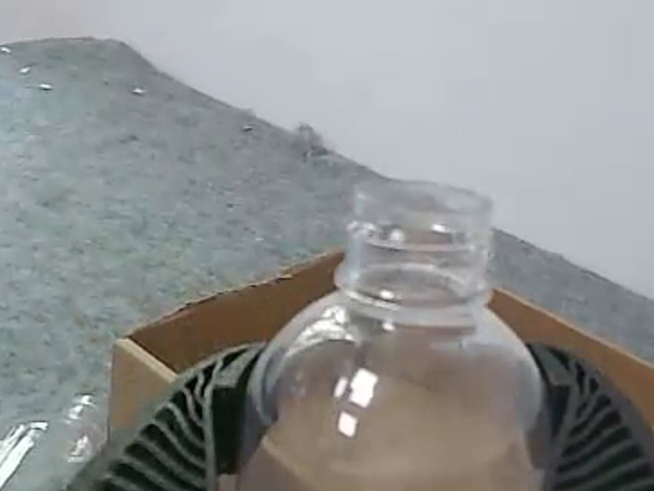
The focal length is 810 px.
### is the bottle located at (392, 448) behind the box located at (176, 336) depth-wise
No.

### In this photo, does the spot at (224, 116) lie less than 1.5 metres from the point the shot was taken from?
Yes.

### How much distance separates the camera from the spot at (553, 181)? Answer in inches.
20.2

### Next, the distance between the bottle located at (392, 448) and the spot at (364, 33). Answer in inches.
19.9

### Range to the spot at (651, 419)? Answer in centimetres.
33.3

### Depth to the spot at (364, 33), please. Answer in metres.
0.577

